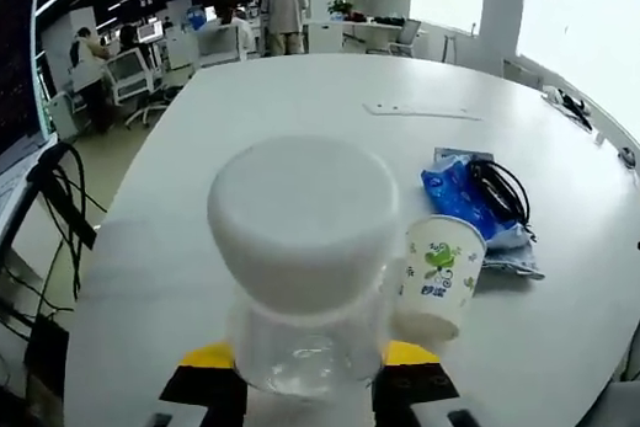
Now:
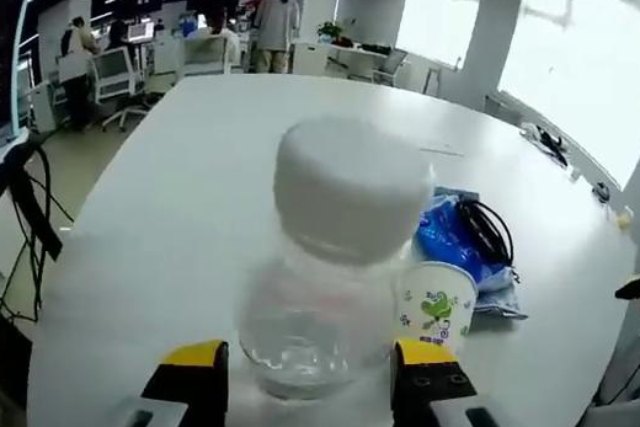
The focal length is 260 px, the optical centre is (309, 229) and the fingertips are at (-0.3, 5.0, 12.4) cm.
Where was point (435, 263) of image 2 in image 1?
[439, 217]
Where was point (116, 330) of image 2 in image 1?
[148, 317]
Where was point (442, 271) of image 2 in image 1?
[447, 224]
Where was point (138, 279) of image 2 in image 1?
[169, 262]
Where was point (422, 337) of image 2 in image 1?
[425, 287]
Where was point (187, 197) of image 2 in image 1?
[212, 179]
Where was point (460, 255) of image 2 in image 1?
[473, 213]
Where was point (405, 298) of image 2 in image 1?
[410, 251]
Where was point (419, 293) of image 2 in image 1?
[423, 245]
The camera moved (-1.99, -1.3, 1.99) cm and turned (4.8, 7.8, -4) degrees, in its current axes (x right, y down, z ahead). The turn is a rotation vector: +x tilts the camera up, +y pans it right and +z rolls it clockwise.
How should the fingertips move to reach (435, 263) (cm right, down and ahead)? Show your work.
In image 1: (439, 217)
Lens distortion: small
With the camera's turn undone = (439, 217) rotated by (-4.8, -7.8, 4) degrees = (397, 246)
Parallax in x = 397 - 435 = -38 px
Pixels from centre = 397 - 309 = 88 px
Depth = (focal length × move right - pixels from centre × move ahead) / parallax = (260 × (-1.99) - 88 × 1.99) / (-38) = (-517.4 - 175.12) / (-38) = -692.52 / (-38) = 18.2 cm
Right of the camera ≈ 9.7 cm
Down from the camera ≈ 2.7 cm
Offset = (right, down, depth) - fingertips = (9.7, 2.7, 18.2) - (-0.3, 5.0, 12.4) = (10.0, -2.3, 5.8) cm
Between the fingers? no
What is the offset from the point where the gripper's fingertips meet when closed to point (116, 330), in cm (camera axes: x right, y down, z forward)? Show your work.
In image 1: (148, 317)
Lens distortion: too large to triangulate
Depth by eye ≈ 16.5 cm
Right of the camera ≈ -16.6 cm
Down from the camera ≈ 8.7 cm
Offset = (right, down, depth) - fingertips = (-16.6, 8.7, 16.5) - (-0.3, 5.0, 12.4) = (-16.3, 3.7, 4.1) cm
Between the fingers? no
